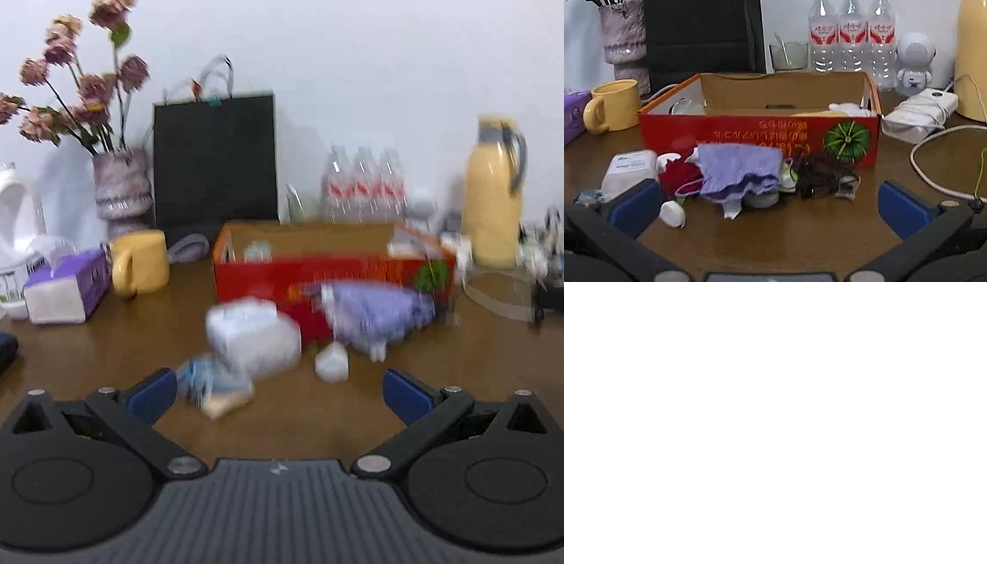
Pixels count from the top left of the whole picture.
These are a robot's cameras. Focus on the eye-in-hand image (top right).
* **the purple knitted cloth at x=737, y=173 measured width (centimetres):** 8
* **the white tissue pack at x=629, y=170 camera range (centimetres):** 35
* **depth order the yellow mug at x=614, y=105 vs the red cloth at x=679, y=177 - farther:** yellow mug
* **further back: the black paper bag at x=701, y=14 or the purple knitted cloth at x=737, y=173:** black paper bag
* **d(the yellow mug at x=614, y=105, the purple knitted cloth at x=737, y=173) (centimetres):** 37
